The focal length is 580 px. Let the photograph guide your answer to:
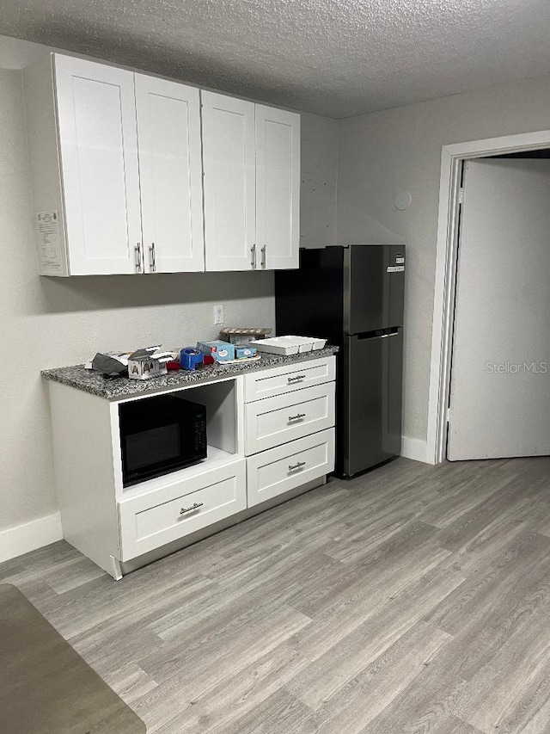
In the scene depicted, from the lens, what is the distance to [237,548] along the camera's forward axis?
295 centimetres

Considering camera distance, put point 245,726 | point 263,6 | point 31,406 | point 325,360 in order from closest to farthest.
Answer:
1. point 245,726
2. point 263,6
3. point 31,406
4. point 325,360

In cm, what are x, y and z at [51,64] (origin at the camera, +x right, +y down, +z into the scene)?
(-94, -126, 241)

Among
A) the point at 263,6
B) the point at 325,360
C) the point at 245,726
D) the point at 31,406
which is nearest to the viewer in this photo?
the point at 245,726

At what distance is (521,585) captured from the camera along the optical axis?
259 centimetres

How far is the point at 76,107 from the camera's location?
8.15 feet

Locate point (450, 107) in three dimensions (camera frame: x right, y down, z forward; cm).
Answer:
(111, -164, 365)

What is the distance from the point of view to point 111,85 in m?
2.58

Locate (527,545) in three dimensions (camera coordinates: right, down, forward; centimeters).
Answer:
(128, 91, 293)

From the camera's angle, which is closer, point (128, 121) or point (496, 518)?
point (128, 121)

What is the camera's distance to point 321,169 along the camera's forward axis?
13.9ft

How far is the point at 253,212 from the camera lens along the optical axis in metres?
3.31

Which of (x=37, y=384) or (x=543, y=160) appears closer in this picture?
(x=37, y=384)

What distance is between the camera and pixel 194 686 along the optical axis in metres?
2.01

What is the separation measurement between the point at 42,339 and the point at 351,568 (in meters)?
1.88

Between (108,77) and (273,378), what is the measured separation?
5.46ft

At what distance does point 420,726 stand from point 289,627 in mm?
649

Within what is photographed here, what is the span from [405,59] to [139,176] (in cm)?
147

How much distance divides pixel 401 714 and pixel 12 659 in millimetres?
1339

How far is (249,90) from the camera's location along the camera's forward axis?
3.48 m

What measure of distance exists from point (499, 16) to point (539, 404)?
8.64 feet

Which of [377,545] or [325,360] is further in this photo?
[325,360]

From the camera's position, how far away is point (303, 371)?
339cm
